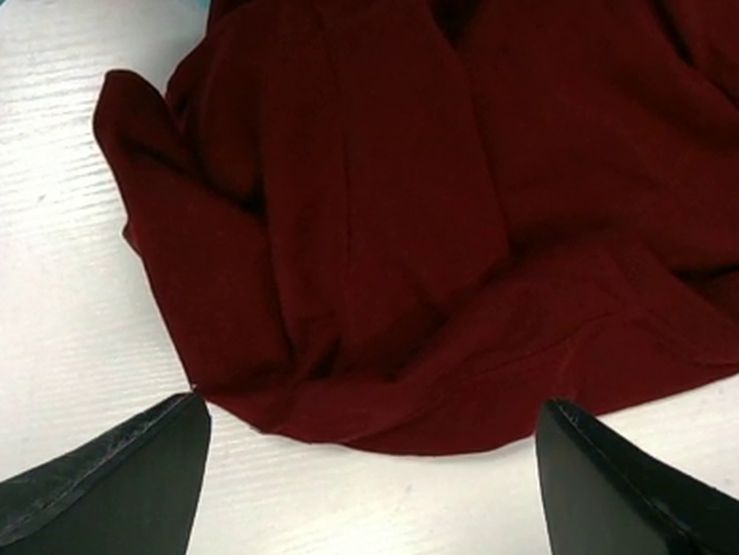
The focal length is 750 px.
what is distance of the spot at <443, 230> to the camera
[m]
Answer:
0.281 m
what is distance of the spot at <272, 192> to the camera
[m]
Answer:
0.276 m
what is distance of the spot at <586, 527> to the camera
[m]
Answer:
0.107 m
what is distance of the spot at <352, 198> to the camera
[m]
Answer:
0.275 m
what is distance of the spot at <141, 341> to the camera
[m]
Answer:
0.333 m
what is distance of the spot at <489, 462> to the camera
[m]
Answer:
0.334 m
